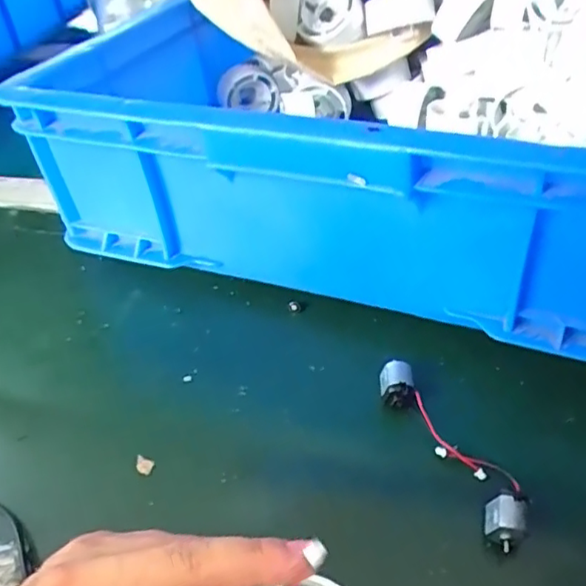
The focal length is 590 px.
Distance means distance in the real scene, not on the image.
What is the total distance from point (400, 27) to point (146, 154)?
240mm

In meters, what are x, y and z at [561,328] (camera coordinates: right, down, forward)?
(0.141, 0.018, 0.309)

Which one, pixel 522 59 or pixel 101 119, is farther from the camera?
pixel 522 59

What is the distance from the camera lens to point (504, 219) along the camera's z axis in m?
0.277

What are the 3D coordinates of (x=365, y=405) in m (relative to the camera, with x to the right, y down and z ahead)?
(0.041, 0.064, 0.336)

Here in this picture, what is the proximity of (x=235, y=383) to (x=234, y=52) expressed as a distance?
0.299 m

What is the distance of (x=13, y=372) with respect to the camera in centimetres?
38.0

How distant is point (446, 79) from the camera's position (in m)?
0.483

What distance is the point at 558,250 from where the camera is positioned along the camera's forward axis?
11.11 inches

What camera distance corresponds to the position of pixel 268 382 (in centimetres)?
35.6

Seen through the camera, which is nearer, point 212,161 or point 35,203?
point 212,161

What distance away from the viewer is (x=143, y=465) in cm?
32.5

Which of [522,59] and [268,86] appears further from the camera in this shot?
[268,86]

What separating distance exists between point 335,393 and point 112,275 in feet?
0.592

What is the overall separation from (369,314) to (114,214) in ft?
0.728

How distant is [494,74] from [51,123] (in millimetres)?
320

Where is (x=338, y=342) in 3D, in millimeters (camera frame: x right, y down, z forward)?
(28, 31, 367)

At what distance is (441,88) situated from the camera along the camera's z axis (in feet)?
1.573

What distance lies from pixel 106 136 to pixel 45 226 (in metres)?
0.160

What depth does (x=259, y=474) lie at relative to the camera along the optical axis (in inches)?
12.55

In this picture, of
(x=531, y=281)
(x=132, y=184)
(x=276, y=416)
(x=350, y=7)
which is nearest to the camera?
(x=531, y=281)

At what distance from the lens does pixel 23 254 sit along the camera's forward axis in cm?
45.7

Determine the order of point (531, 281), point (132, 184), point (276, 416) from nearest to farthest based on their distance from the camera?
point (531, 281), point (276, 416), point (132, 184)
